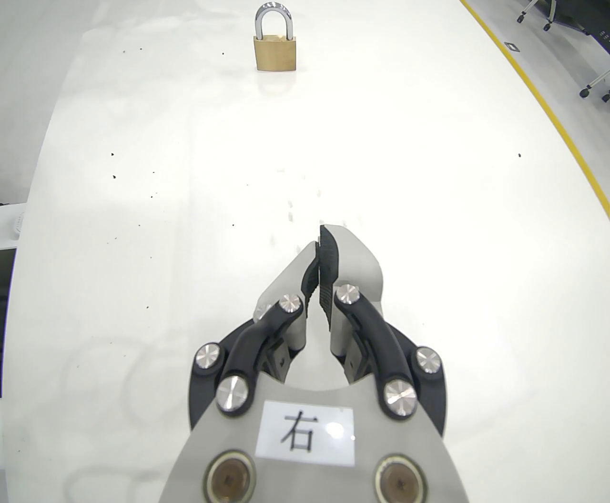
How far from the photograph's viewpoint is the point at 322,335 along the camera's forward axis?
0.544ft

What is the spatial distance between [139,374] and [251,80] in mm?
301

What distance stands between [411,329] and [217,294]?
15.1 cm

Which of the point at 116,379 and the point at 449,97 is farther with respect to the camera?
the point at 449,97

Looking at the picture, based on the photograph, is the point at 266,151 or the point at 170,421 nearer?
the point at 170,421

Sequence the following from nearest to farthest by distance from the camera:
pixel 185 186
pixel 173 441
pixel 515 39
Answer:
pixel 173 441, pixel 185 186, pixel 515 39

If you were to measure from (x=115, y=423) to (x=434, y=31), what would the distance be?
571mm

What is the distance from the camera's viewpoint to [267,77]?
0.256 metres

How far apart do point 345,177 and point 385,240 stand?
7.0 cm

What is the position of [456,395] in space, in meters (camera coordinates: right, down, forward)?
(0.107, 0.114, 0.158)

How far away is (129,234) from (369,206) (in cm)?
20.9

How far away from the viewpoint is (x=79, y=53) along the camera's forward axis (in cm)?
26.9

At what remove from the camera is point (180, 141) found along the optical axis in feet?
0.718

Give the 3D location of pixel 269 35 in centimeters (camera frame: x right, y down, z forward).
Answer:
(-4.3, -21.6, 23.1)

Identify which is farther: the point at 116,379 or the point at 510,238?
the point at 510,238

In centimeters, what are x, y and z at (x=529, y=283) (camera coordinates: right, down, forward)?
(19.5, 4.0, 19.2)

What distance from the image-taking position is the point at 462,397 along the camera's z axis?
158 mm

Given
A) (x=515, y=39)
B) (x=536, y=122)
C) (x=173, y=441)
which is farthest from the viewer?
(x=515, y=39)

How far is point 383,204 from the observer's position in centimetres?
20.8

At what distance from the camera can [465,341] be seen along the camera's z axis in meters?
0.172

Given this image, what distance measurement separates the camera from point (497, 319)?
0.589 ft

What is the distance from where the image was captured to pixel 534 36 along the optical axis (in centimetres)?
189.6
